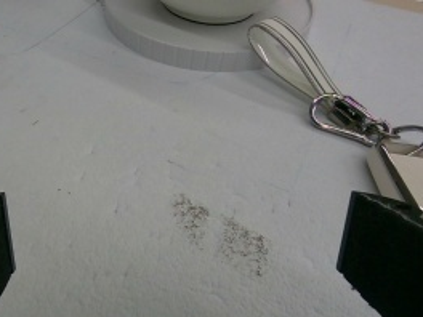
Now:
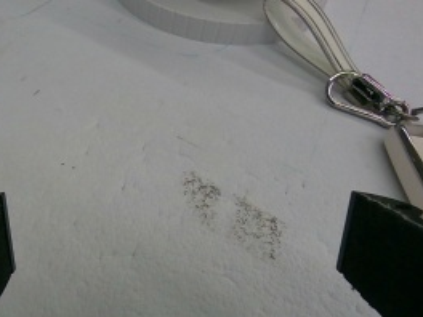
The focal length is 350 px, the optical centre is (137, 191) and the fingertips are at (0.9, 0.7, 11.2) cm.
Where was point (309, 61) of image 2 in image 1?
[293, 85]
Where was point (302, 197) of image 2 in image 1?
[287, 216]
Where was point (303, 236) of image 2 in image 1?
[289, 253]
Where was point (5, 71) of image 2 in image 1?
[7, 103]
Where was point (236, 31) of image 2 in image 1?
[223, 59]
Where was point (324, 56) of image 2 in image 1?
[307, 80]
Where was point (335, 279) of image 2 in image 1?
[320, 294]
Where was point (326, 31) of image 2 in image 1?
[307, 56]
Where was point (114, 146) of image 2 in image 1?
[108, 171]
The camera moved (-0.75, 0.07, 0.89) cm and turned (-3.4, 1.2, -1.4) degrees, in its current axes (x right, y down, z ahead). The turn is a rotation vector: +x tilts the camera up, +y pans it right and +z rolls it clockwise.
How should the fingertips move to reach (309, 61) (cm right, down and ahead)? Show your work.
Same point in image 1: (293, 85)
Lens distortion: small
Corrected for the turn = (293, 85) rotated by (3.4, -1.2, 1.4) degrees = (290, 67)
Disparity in x = 290 - 309 = -19 px
Pixels from centre = 290 - 137 = 153 px
Depth = (focal length * move right - pixels from centre * move ahead) / disparity = (350 * (-0.75) - 153 * 0.89) / (-19) = (-262.5 - 136.17) / (-19) = -398.67 / (-19) = 21.0 cm
Right of the camera: about 10.4 cm
Down from the camera: about -7.9 cm
Offset = (right, down, depth) - fingertips = (10.4, -7.9, 21.0) - (0.9, 0.7, 11.2) = (9.5, -8.6, 9.8) cm
Between the fingers? no
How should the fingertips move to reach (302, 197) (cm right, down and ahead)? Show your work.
Same point in image 1: (287, 216)
Lens distortion: small
Corrected for the turn = (287, 216) rotated by (3.4, -1.2, 1.4) degrees = (278, 199)
Disparity in x = 278 - 302 = -24 px
Pixels from centre = 278 - 137 = 141 px
Depth = (focal length * move right - pixels from centre * move ahead) / disparity = (350 * (-0.75) - 141 * 0.89) / (-24) = (-262.5 - 125.49) / (-24) = -387.99 / (-24) = 16.2 cm
Right of the camera = (x - centre x) * depth / focal length = (302 - 137) * 16.2 / 350 = 7.6 cm
Down from the camera = (y - centre y) * depth / focal length = (197 - 191) * 16.2 / 350 = 0.3 cm
Offset = (right, down, depth) - fingertips = (7.6, 0.3, 16.2) - (0.9, 0.7, 11.2) = (6.7, -0.4, 5.0) cm
Between the fingers? no
